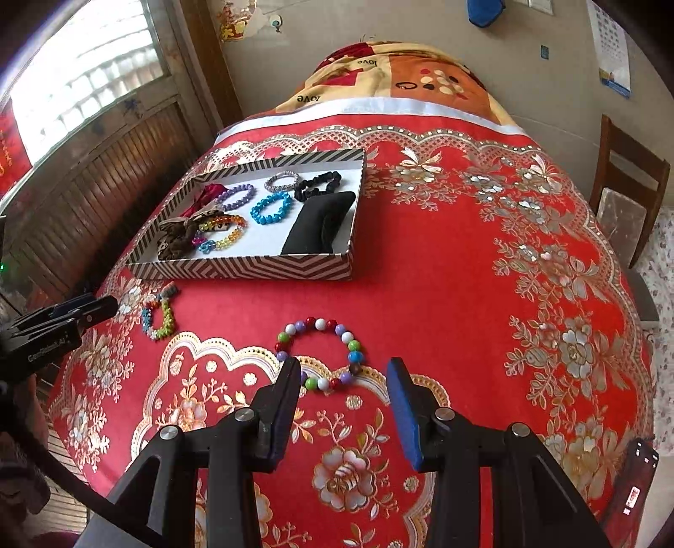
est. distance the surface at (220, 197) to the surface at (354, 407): 38.0cm
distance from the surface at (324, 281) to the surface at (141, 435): 25.1cm
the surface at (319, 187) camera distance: 34.8cm
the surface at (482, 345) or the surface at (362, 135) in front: the surface at (482, 345)
